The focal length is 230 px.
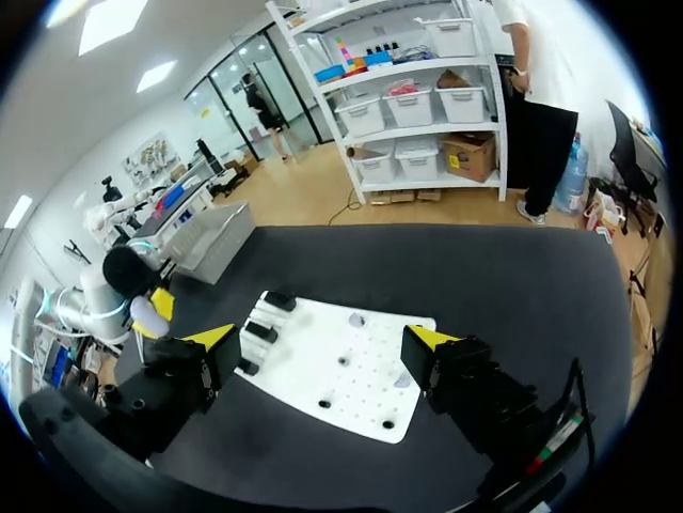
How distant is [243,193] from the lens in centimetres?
330.3

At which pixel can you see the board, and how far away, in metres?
[311, 374], 0.260 metres

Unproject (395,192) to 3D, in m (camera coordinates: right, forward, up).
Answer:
(0.543, 1.737, 0.456)

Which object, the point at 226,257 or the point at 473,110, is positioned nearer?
the point at 226,257

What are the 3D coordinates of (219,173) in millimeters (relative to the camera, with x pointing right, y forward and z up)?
(-1998, 3641, 1386)

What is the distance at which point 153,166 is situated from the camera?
3239mm

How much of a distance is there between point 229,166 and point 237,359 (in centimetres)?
447.8

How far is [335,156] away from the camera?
288.3 centimetres

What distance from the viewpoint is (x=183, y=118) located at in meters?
3.457

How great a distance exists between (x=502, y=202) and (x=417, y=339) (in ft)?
5.645

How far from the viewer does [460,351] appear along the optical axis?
0.068 metres

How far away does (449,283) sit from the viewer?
27.9 centimetres

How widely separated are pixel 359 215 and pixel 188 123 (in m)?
4.452

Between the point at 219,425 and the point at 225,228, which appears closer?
the point at 219,425

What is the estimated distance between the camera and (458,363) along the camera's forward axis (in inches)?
2.39

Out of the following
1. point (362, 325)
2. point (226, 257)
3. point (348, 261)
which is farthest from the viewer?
point (226, 257)

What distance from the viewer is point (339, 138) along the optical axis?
1471mm

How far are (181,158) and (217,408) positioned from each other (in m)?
5.011
